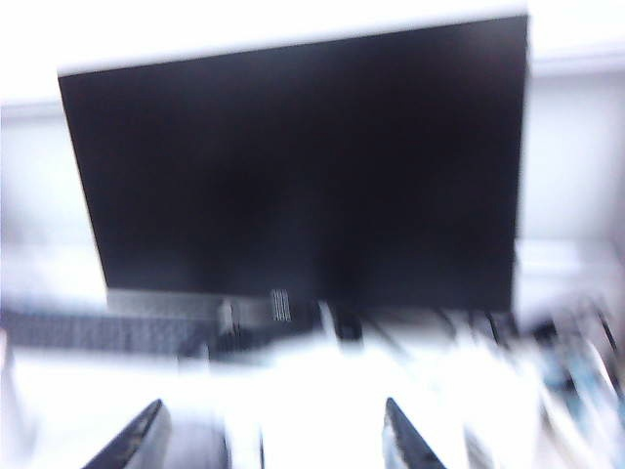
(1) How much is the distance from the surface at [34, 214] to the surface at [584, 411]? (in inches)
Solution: It comes to 37.7 in.
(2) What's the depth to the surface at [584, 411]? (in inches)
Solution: 19.7 in or so.
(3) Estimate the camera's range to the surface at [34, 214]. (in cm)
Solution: Close to 86.9 cm.
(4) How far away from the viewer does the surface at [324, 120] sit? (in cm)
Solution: Roughly 46.5 cm from the viewpoint.
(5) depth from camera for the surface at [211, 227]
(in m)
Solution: Looks like 0.549 m.
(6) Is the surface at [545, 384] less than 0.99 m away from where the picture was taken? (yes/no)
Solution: Yes.
